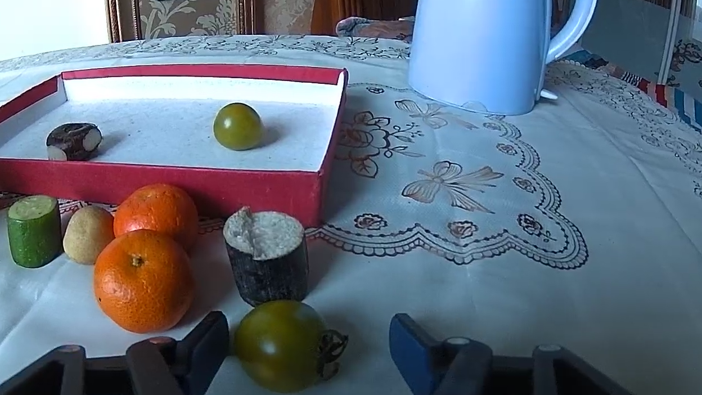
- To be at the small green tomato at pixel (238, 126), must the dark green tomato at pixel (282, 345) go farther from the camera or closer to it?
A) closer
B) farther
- B) farther
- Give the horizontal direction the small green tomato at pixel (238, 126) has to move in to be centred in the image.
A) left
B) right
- B) right
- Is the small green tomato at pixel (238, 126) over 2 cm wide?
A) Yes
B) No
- A) Yes
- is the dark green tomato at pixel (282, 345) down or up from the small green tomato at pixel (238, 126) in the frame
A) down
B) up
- A) down
